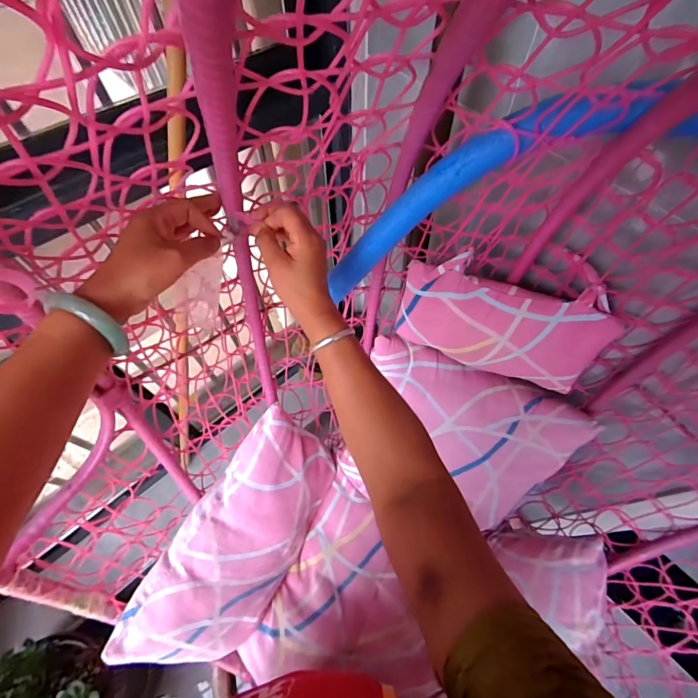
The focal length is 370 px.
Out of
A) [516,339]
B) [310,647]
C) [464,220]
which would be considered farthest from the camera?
[310,647]

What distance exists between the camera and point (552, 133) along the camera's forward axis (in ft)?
0.99

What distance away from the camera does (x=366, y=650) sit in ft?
2.36

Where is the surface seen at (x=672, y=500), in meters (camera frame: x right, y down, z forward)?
(0.520, 0.240, 0.586)

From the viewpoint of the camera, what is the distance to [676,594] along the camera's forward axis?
587 mm

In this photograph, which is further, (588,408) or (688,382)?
(588,408)

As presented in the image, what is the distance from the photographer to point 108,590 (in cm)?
63.0

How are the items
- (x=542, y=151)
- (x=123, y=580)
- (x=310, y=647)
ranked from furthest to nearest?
1. (x=310, y=647)
2. (x=123, y=580)
3. (x=542, y=151)

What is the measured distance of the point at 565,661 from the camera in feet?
0.68

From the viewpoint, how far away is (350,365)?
37.6 centimetres

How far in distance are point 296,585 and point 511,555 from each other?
0.41m

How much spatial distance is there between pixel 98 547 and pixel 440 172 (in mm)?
719

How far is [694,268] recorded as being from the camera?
15.47 inches

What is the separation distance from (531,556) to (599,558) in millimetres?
109

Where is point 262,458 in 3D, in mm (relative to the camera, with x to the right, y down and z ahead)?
(-157, 200, 715)

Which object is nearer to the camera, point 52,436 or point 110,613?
point 52,436

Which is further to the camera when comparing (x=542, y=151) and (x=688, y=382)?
(x=688, y=382)

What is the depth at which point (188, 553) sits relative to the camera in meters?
0.66

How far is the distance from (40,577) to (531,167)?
2.633ft

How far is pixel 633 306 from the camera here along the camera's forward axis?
53.5 cm

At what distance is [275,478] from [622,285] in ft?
2.13

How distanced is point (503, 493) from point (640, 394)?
30.4 cm

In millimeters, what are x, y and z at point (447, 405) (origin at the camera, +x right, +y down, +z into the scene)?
(193, 106, 719)
